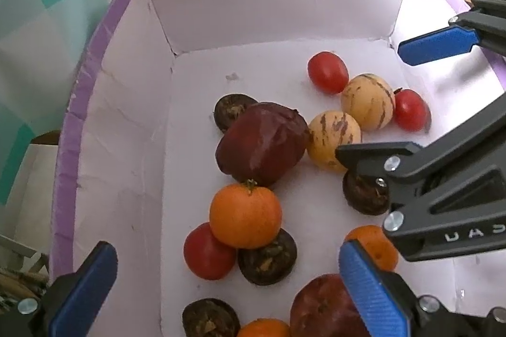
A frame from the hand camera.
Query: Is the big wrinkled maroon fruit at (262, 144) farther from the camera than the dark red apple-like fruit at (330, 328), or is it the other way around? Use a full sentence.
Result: Of the big wrinkled maroon fruit at (262, 144) and the dark red apple-like fruit at (330, 328), the one with the larger depth is the big wrinkled maroon fruit.
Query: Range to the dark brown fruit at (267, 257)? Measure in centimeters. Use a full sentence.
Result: Seen from the camera, the dark brown fruit at (267, 257) lies at a depth of 18.7 centimeters.
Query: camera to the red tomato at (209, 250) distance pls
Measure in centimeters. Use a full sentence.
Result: The red tomato at (209, 250) is at a depth of 19.1 centimeters.
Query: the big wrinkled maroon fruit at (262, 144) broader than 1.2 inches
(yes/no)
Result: yes
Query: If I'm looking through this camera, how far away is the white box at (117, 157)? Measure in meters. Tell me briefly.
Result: The depth of the white box at (117, 157) is 0.184 meters.
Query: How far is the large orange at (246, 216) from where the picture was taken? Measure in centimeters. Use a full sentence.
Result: Looking through the camera, the large orange at (246, 216) is about 17.2 centimeters away.
